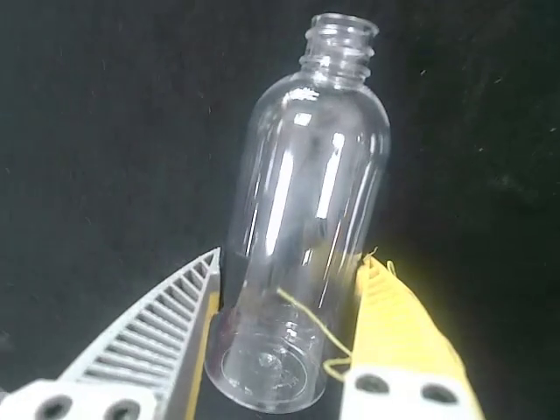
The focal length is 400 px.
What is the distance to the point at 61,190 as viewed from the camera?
21.0 cm

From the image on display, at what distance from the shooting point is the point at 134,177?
19.3 centimetres

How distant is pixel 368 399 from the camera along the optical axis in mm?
72

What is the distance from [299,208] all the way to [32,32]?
0.640 ft

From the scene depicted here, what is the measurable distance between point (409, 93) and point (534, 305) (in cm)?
8.6

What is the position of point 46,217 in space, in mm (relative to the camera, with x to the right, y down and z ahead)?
(-120, 7, 214)

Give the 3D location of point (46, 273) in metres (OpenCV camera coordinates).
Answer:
(-0.120, 0.037, 0.216)

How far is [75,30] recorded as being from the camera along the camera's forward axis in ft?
0.668

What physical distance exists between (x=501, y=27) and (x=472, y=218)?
66 mm

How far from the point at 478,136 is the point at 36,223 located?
217 mm

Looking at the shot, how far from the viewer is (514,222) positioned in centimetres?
13.7

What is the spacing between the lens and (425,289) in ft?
0.486

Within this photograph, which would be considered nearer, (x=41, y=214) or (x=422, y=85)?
(x=422, y=85)

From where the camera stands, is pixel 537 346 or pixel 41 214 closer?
pixel 537 346

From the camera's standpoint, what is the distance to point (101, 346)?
0.289 feet

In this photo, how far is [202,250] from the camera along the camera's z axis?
18.1 centimetres

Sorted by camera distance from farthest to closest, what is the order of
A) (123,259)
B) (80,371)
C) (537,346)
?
(123,259), (537,346), (80,371)
